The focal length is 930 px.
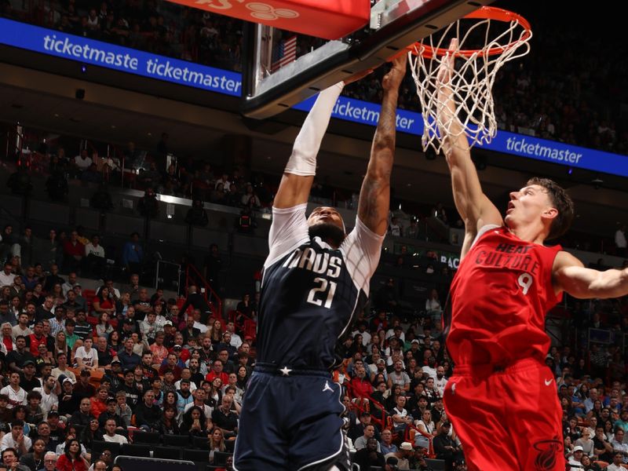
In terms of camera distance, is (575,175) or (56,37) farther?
(575,175)

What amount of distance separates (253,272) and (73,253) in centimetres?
393

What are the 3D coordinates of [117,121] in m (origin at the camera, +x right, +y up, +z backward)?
(-4.65, 2.70, -22.06)

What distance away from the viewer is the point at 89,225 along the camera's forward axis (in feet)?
58.7

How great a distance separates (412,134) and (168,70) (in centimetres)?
620

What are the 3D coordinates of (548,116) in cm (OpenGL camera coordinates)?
(610, 310, -2431)

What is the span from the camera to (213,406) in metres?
12.6

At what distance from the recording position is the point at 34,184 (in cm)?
1798

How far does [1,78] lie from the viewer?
19906mm

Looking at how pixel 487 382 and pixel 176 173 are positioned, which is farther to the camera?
pixel 176 173

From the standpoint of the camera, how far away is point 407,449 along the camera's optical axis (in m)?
13.1

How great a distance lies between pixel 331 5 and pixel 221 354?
33.3 ft

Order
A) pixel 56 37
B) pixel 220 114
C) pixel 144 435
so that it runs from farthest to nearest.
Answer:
pixel 220 114 → pixel 56 37 → pixel 144 435

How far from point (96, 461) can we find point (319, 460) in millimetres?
7384

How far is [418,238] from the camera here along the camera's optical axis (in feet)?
72.6

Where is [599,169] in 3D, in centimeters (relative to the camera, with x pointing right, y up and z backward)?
(727, 167, -2377)

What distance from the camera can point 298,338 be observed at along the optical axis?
3898 mm

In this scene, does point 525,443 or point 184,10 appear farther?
point 184,10

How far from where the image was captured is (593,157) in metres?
23.7

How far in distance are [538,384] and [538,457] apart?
0.31m

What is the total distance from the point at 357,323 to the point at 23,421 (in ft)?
27.8

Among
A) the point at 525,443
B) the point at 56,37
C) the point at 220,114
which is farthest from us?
the point at 220,114

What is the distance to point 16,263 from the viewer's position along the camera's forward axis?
1498 cm
